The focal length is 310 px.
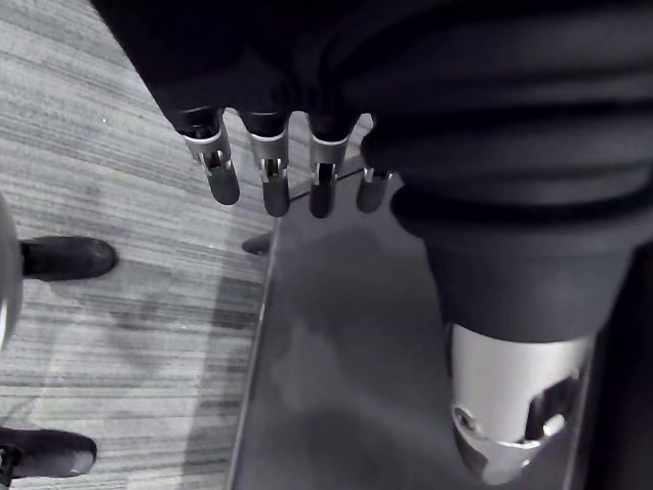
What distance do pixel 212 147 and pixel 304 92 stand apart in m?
0.076

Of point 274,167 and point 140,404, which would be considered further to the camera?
point 140,404

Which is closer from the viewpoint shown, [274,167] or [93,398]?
[274,167]

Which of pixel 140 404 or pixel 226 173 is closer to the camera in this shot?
pixel 226 173

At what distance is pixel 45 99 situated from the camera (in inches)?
19.70

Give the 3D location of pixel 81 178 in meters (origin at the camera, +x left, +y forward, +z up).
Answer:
(0.399, 0.518, 0.107)

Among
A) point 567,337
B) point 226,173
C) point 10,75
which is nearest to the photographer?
point 567,337

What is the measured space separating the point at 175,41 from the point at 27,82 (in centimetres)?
64.7

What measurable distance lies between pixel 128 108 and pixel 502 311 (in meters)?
0.666

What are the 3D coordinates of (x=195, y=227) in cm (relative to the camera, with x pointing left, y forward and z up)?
(24.5, 58.7, 3.4)

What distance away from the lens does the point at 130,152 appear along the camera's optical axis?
550 millimetres

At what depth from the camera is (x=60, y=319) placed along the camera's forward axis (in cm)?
50.1

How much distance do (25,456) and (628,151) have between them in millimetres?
671

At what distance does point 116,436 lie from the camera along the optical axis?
1.725ft

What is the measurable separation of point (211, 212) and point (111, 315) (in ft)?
0.795

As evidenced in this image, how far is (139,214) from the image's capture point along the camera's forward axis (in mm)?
550

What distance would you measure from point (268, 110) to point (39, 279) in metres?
0.559

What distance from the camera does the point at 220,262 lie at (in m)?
0.609

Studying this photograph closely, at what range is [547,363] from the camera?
0.062 m

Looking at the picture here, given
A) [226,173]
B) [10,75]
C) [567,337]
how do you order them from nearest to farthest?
[567,337], [226,173], [10,75]

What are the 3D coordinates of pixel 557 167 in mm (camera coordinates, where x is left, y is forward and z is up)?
(-33, 44, 11)

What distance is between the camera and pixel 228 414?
62.3 centimetres

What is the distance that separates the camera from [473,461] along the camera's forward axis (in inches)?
3.65
